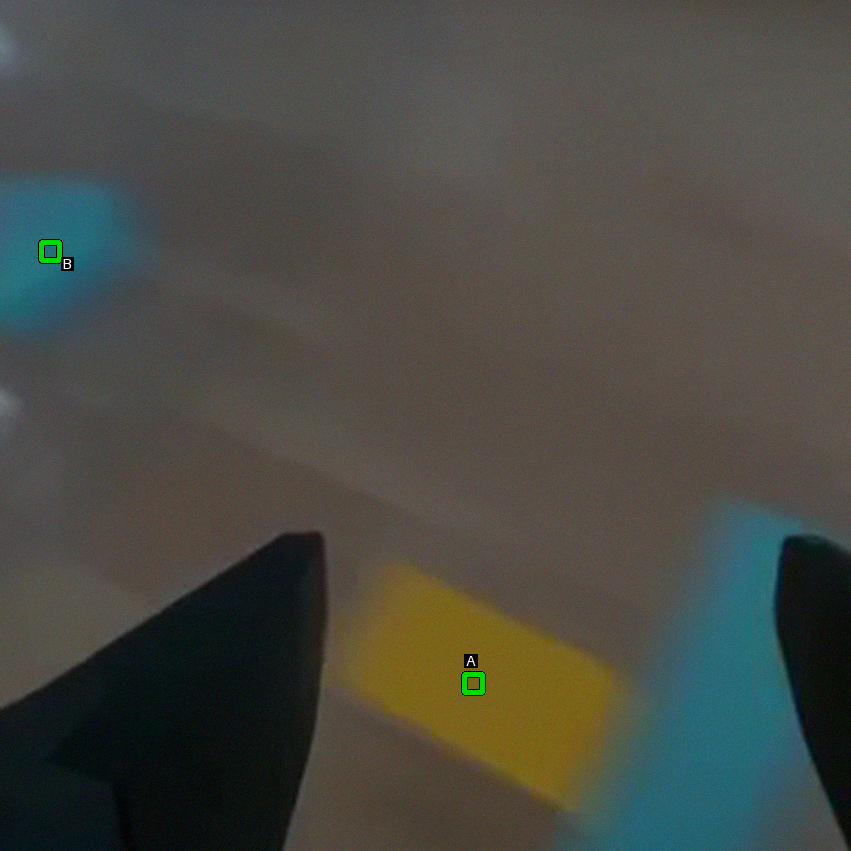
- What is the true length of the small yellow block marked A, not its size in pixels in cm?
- 6.5cm
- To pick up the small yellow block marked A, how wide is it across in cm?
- 3.3cm
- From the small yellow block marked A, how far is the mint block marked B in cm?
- 20.4cm
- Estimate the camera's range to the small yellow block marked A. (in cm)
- 22.1cm
